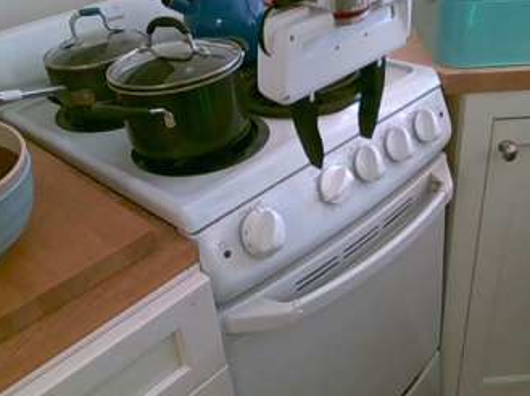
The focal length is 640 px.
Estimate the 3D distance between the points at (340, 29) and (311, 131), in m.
0.106
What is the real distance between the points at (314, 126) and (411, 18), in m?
0.162
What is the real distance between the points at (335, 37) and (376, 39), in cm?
6.1
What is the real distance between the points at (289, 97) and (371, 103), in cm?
14.2
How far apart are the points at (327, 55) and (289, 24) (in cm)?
6.3
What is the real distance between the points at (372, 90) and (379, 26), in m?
0.075
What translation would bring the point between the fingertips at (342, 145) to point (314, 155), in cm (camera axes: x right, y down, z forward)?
-3.2, 1.4, -3.9
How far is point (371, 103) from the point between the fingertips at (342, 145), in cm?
5.7
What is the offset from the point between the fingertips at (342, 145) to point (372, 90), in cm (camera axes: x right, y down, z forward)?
3.3, -5.9, -1.6
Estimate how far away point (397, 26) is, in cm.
68.5
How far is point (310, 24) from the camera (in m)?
0.592
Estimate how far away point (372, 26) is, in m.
0.657
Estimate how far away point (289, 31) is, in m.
0.577
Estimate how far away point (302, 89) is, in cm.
61.7
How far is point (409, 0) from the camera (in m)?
0.674
